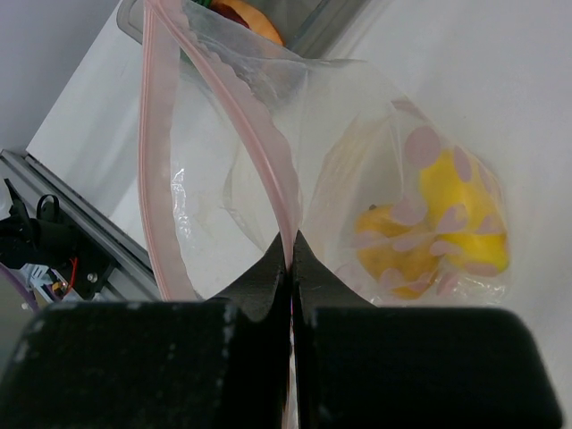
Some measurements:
Calculate the distance from point <460, 217> to point <336, 120>.
A) 1161 mm
B) 631 mm
C) 343 mm
D) 187 mm
=> D) 187 mm
Point <147, 337> and point <561, 86>: distance?
A) 128 mm
B) 67 mm
C) 243 mm
D) 464 mm
=> D) 464 mm
Distance of point <66, 245> from the lens?
A) 350 mm
B) 507 mm
=> B) 507 mm
How much further from the lens than point <147, 337> is point <561, 86>?
A) 1601 mm
B) 327 mm
C) 555 mm
D) 942 mm
=> B) 327 mm
Could you check which is nearer to the camera, point <30, 137> or point <336, 120>?
A) point <30, 137>
B) point <336, 120>
=> B) point <336, 120>
distance from camera to point <460, 217>?
A) 345 mm
B) 1198 mm
C) 643 mm
D) 2231 mm
=> A) 345 mm
i need the depth for point <383, 223>
A) 373 mm
B) 671 mm
=> A) 373 mm
What is the direct line distance between point <66, 245> and point <383, 223>?
A) 445 mm
B) 1072 mm
C) 690 mm
=> A) 445 mm
